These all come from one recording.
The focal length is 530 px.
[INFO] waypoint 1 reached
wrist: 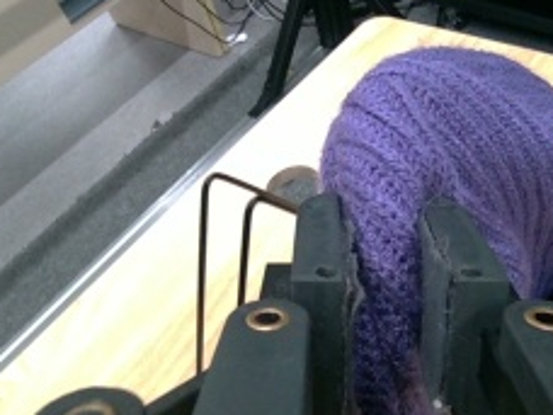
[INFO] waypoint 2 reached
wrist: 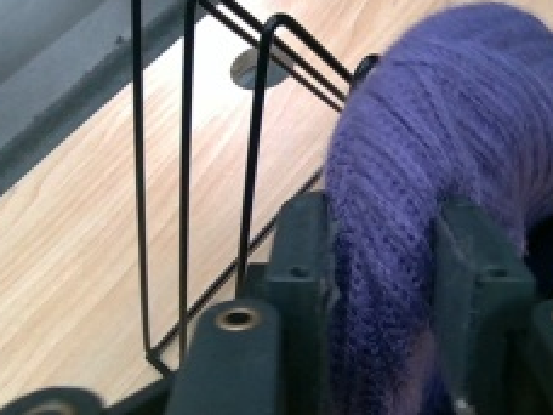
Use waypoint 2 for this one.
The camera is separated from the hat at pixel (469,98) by 0.110 m.
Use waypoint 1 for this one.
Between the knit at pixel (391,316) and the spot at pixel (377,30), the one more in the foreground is the knit at pixel (391,316).
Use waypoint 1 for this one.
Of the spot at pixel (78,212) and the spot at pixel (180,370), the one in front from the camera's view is the spot at pixel (180,370).
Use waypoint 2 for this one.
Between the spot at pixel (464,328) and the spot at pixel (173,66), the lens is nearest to the spot at pixel (464,328).
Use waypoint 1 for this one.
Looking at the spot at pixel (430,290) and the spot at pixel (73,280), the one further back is the spot at pixel (73,280).
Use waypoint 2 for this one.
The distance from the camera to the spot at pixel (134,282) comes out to 0.320 m.
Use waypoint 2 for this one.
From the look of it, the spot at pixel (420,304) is 0.091 m from the camera.
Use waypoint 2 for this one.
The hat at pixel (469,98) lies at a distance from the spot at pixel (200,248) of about 0.236 m.
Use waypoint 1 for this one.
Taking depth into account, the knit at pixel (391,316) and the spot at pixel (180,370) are 0.311 m apart.
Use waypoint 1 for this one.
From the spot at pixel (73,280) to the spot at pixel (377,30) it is 0.968 m.
